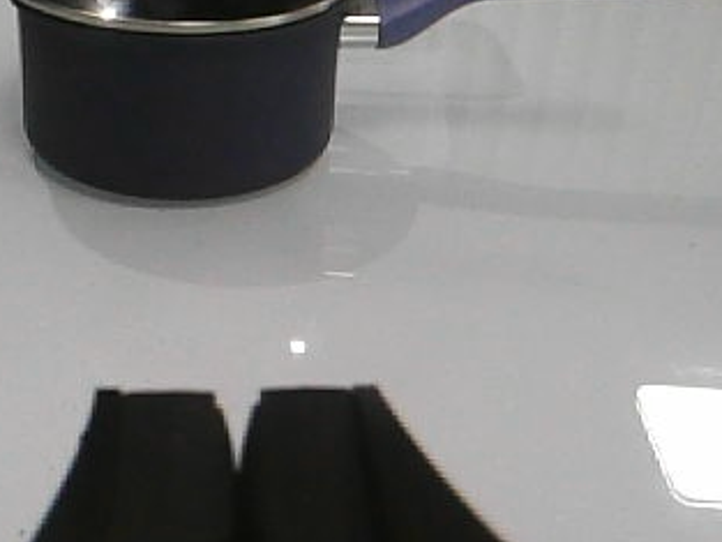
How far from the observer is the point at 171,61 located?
1.580 feet

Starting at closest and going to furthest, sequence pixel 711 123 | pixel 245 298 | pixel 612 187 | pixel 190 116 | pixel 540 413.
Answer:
pixel 540 413 < pixel 245 298 < pixel 190 116 < pixel 612 187 < pixel 711 123

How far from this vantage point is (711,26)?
800 millimetres

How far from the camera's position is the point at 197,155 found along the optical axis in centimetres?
51.5

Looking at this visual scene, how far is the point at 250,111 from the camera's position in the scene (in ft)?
1.679

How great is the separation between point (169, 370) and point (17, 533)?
9.3cm

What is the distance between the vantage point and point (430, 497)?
9.9cm

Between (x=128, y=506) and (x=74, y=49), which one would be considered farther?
(x=74, y=49)

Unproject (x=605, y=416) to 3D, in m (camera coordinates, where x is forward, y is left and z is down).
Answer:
(0.426, -0.085, 0.051)

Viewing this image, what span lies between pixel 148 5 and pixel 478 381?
0.749ft

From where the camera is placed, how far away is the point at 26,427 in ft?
1.266

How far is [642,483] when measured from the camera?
398 millimetres

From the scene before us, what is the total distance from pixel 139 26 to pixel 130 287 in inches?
4.44

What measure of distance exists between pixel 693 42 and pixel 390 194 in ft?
1.034

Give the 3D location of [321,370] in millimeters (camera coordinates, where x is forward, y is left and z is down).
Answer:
(431, 15, 37)

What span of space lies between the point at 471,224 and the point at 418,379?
12.6cm

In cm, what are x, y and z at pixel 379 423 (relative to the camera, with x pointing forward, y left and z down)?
(11.0, -0.2, 1.4)

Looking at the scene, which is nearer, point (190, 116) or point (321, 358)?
point (321, 358)

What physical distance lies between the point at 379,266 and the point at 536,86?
23.9 centimetres

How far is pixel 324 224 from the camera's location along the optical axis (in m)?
0.526

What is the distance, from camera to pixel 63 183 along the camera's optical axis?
0.536 meters

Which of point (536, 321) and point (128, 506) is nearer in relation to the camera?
point (128, 506)

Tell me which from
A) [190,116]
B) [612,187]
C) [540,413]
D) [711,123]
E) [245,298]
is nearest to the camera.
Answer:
[540,413]
